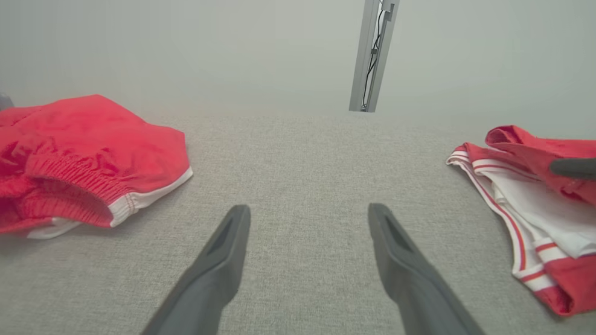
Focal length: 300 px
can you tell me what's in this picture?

a gripper's two dark fingers reach over a grey surface with red and white fabric items lying on the left and right, and a metal post with a cable near the top.

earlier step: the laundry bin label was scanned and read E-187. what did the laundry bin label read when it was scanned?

it read E-187

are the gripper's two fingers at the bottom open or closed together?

they're open, with a gap between them.

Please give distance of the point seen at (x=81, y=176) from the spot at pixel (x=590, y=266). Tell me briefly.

roughly 0.345m

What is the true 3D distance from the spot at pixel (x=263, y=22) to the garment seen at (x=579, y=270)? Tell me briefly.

Close to 0.704m.

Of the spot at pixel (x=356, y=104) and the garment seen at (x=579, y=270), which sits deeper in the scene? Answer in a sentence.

The more distant is the spot at pixel (x=356, y=104).

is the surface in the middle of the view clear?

yes, it's clear

